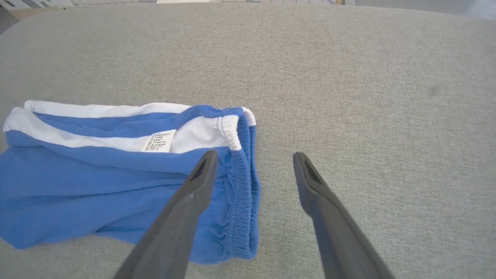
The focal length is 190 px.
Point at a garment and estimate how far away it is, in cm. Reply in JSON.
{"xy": [86, 185], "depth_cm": 17.0}
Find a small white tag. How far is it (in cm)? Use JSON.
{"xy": [157, 144], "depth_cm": 17.2}
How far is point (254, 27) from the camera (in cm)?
27.0
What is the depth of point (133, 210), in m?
0.162
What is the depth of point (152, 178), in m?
0.171
